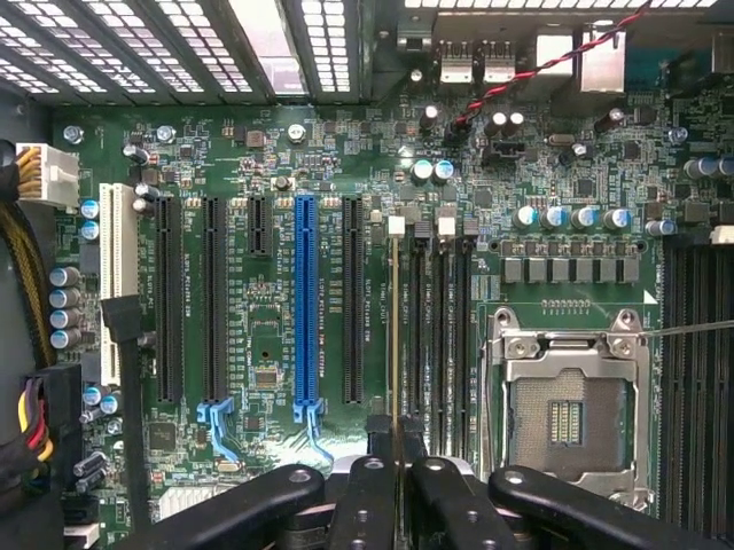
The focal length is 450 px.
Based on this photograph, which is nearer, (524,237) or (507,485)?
(507,485)

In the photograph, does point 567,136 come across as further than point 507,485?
Yes

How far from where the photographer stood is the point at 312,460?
0.204 meters

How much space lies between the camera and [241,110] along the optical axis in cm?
20.2

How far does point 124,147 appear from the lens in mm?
201

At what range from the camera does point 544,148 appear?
0.202 metres

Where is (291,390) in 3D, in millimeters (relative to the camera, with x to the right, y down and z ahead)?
(-33, 50, 204)

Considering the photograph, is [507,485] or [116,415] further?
[116,415]

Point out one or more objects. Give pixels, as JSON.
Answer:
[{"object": "ram", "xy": [396, 322]}]

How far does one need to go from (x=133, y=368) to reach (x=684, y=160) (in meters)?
0.259

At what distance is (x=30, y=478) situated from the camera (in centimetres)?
17.4

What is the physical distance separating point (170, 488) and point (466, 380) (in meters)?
0.142

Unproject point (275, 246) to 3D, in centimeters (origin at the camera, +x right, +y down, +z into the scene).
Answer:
(-4.0, -1.5, 20.3)

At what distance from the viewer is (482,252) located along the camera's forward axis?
202mm

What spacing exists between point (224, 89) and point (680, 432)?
0.251m

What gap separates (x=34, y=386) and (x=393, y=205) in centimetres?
16.5

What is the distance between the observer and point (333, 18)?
0.440 ft

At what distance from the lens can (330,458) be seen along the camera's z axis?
198mm
